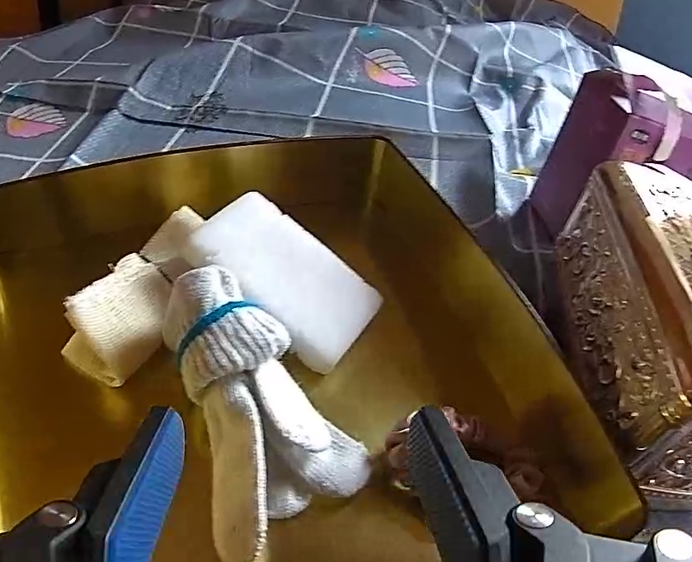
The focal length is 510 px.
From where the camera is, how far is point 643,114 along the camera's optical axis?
280mm

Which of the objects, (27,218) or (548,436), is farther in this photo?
(27,218)

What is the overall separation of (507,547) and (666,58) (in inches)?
45.50

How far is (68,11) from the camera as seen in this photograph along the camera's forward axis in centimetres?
97.1

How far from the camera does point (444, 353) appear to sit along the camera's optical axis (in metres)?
0.273

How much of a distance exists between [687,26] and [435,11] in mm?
646

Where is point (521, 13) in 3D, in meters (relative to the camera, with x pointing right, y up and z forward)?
(0.350, 0.510, 0.839)

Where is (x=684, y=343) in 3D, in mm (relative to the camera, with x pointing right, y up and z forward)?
(138, -25, 171)

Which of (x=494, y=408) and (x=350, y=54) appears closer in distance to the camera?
(x=494, y=408)

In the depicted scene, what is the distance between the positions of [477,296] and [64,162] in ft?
1.047

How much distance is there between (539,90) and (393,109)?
0.724ft

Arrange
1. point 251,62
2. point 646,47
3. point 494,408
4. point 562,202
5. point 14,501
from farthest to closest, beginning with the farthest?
point 646,47 > point 251,62 > point 562,202 > point 494,408 > point 14,501

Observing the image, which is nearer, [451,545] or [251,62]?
[451,545]

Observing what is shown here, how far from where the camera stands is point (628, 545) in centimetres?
7.2

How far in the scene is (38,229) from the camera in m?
0.272

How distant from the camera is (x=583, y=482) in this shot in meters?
0.198

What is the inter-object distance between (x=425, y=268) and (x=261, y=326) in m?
0.134

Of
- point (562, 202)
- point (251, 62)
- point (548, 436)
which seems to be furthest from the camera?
point (251, 62)

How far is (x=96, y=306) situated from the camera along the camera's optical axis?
8.39 inches

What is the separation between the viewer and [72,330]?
0.808ft

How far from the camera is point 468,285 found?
273 mm

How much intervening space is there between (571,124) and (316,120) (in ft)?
0.703

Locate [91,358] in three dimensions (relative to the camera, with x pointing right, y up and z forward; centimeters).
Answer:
(-12.5, -3.9, 22.6)
